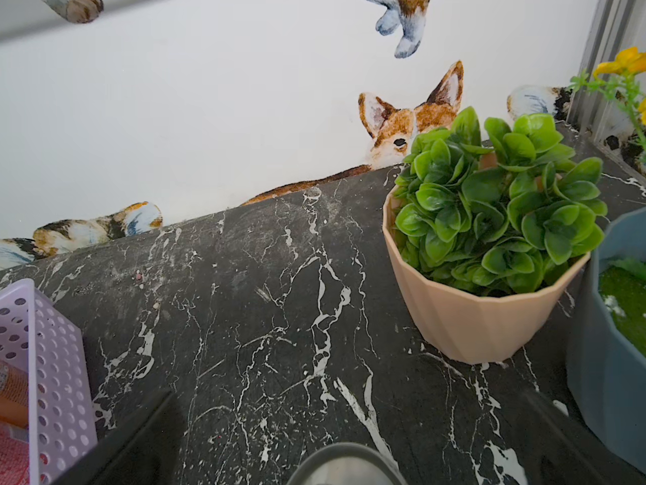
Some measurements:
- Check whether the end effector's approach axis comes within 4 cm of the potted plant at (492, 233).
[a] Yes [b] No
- b
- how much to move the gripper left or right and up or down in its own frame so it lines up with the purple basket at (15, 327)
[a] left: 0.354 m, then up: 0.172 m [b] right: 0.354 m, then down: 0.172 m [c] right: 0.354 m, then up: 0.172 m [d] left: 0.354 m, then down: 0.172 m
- d
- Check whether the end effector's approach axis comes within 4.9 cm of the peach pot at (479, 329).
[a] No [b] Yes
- a
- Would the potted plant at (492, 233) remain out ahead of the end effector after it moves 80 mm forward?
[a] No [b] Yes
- b
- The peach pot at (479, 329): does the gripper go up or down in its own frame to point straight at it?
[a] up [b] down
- b
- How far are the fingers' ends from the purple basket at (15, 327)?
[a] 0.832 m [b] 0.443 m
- b
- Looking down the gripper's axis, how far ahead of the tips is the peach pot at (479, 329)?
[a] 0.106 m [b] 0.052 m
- a
